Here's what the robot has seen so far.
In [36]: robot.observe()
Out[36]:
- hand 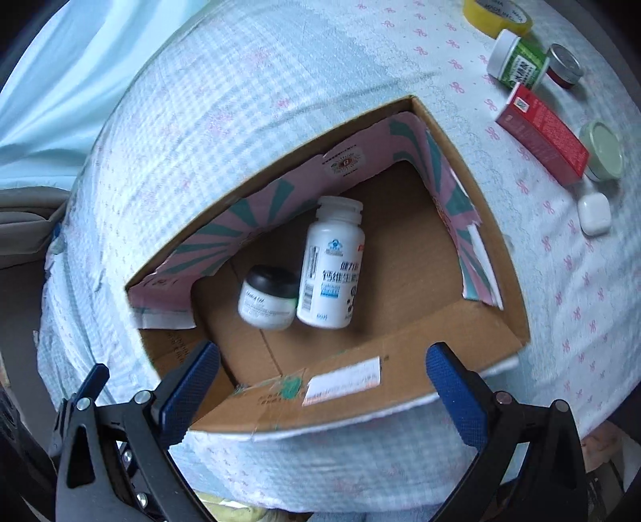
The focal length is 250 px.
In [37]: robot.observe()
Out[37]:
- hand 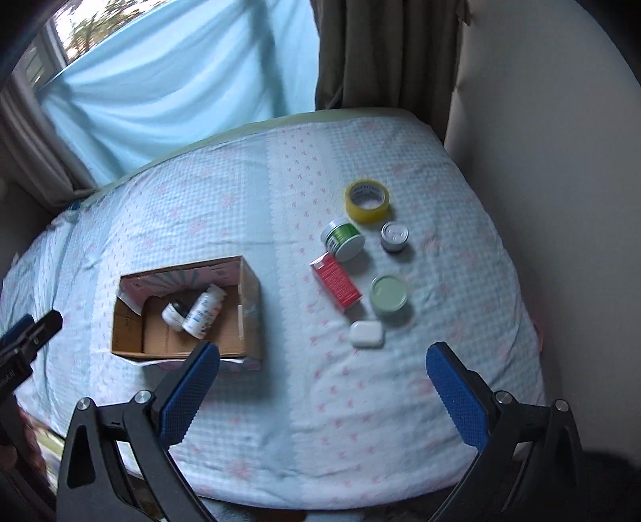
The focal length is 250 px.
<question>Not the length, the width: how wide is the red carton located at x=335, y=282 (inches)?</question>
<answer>I'd say 1.8 in.</answer>
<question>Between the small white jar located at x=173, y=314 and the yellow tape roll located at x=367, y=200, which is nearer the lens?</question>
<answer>The small white jar is closer.</answer>
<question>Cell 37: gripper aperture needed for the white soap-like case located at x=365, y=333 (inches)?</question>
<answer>About 2.3 in.</answer>
